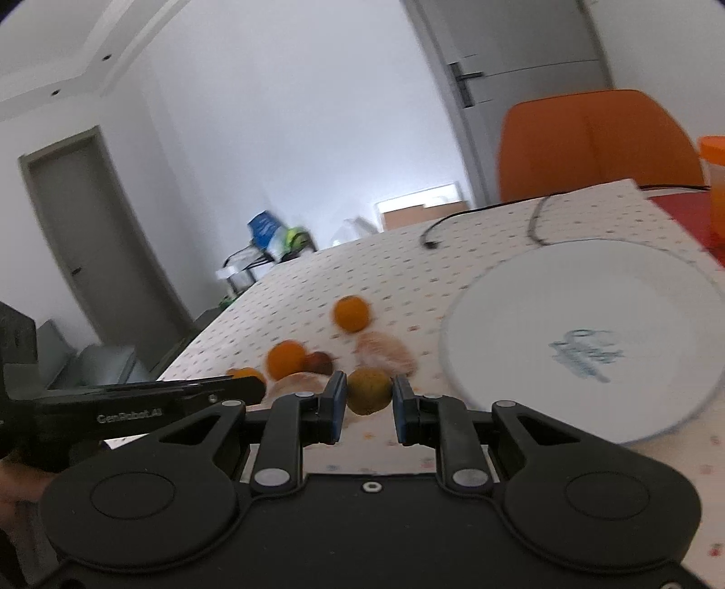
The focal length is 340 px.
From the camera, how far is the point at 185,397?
137 mm

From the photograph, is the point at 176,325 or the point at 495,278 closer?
the point at 495,278

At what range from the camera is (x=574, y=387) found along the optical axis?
0.18 meters

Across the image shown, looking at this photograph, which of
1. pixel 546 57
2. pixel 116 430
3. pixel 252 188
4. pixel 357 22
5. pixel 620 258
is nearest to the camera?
pixel 116 430

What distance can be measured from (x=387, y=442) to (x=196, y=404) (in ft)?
0.40

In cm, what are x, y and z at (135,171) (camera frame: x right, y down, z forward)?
(-192.0, -103.7, 209.9)

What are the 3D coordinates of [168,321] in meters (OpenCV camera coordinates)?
(-1.704, 0.191, 2.456)

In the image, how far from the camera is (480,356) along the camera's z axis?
0.717ft

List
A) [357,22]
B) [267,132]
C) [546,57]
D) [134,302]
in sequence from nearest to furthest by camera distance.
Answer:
1. [546,57]
2. [357,22]
3. [267,132]
4. [134,302]

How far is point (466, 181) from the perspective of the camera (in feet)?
5.27

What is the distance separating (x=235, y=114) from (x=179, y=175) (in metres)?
0.70

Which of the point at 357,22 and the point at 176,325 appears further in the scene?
the point at 176,325

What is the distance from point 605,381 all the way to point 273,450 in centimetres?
20.0

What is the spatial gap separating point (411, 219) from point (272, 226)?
84.4 centimetres

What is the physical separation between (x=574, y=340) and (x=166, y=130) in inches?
104.50

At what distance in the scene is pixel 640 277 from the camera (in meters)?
0.21

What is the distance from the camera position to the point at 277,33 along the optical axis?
1399 mm

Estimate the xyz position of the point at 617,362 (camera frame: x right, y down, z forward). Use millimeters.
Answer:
(161, 42, 178)

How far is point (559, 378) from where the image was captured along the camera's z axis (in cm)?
19.2

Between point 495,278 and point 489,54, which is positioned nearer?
point 495,278

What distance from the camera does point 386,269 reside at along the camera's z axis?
448 millimetres

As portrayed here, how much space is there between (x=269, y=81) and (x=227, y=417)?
2.04 metres

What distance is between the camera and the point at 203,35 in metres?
1.45
